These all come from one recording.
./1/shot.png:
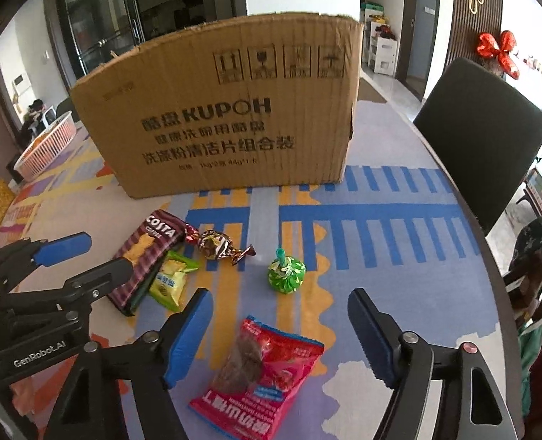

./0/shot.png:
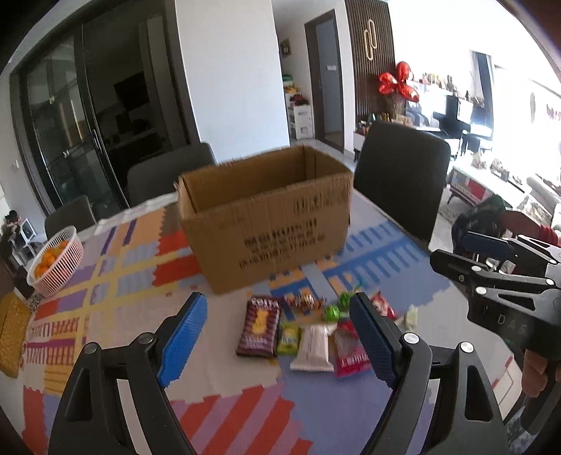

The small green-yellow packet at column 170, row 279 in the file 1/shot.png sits 15.1 centimetres from the camera.
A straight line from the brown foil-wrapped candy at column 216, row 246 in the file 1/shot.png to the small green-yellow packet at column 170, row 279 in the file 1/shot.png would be 4.3 centimetres long.
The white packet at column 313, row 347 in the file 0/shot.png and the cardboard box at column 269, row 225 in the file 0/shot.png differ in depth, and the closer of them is the white packet.
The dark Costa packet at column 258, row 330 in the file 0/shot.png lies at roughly 25.2 centimetres from the camera.
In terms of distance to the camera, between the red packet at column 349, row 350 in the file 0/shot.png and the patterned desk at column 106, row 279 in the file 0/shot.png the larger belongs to the patterned desk.
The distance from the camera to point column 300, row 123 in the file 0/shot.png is 324.7 centimetres.
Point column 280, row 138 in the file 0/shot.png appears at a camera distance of 138.4 centimetres.
